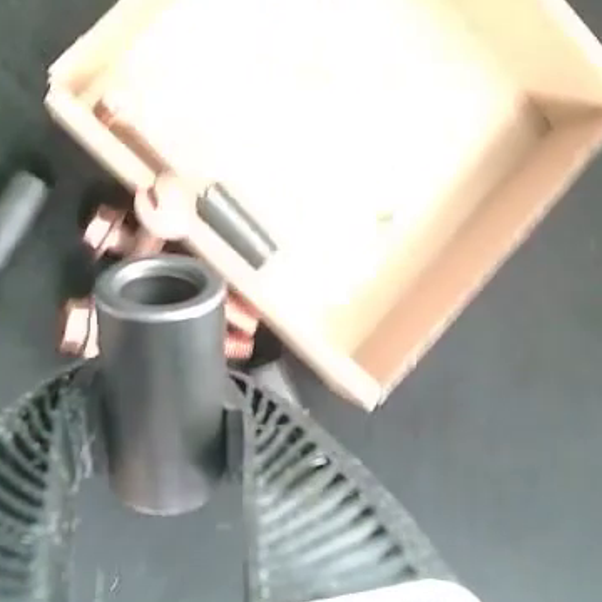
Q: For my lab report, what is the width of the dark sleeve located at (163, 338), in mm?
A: 20 millimeters
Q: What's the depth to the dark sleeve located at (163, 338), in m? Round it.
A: 0.11 meters
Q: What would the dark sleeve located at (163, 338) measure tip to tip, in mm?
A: 43 millimeters
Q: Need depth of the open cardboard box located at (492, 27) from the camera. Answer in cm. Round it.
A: 30 centimeters
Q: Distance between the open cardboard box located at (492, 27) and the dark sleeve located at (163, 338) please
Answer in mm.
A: 250 millimeters
